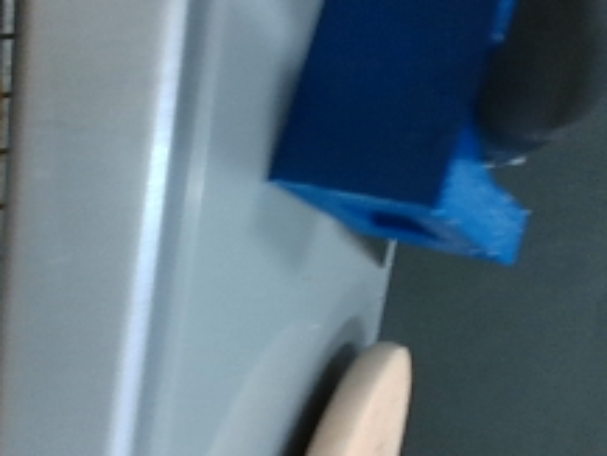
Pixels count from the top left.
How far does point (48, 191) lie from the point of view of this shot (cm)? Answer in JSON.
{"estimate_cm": 13.6}
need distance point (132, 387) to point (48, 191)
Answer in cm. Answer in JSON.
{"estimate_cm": 3.6}
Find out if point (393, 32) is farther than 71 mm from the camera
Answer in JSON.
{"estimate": true}
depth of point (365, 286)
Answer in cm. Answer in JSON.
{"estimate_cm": 28.1}
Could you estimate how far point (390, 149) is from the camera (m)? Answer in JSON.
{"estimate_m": 0.159}
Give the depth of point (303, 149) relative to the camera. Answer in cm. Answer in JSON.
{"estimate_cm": 16.9}
